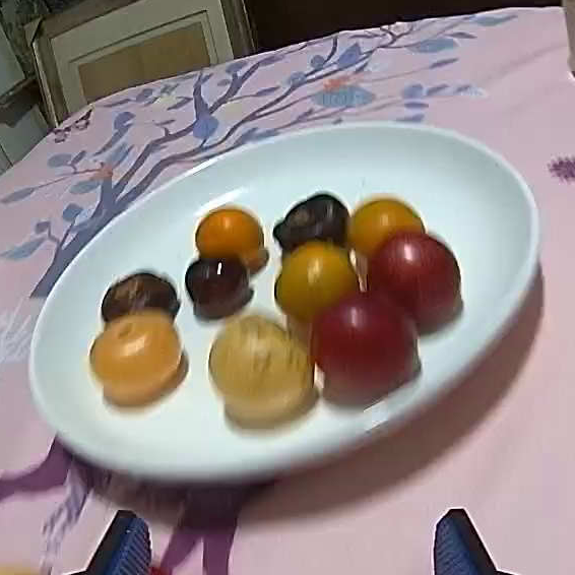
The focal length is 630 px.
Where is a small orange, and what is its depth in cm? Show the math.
Position in the image: (231, 234)
Opposite edges: (198, 225), (265, 245)
Span in pixels = sqrt((265 - 198)^2 + (245 - 225)^2) = 70 px
Actual span: about 3.6 cm
Distance from the camera = focal length * actual span / span in pixels = 630 * 3.6 / 70 = 32.4 cm
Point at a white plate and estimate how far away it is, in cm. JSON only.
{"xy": [468, 197], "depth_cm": 30.7}
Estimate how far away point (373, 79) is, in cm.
49.5
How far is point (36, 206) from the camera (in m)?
0.54
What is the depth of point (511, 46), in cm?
46.9
